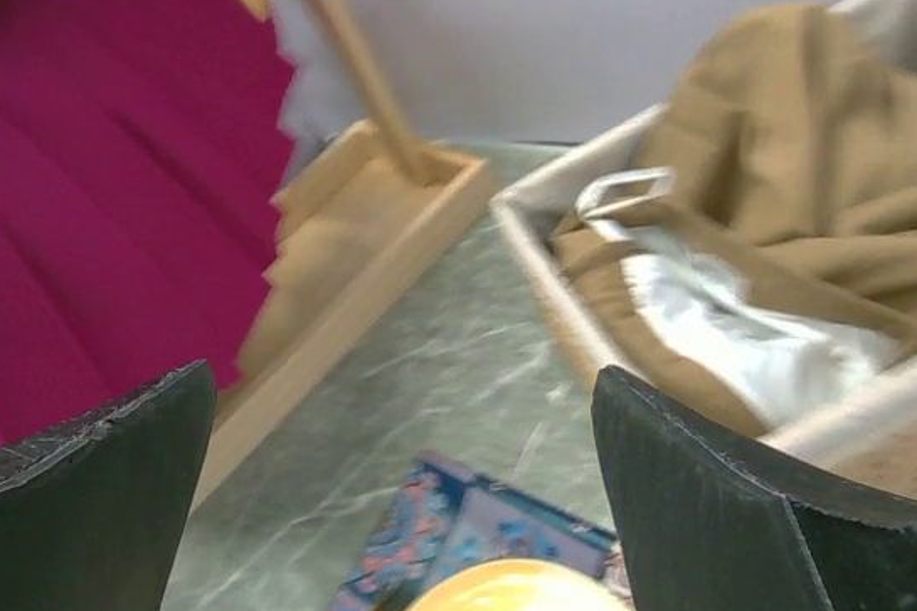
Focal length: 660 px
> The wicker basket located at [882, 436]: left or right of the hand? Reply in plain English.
Relative to the gripper, the wicker basket located at [882, 436] is on the right.
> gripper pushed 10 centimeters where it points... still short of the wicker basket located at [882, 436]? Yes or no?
no
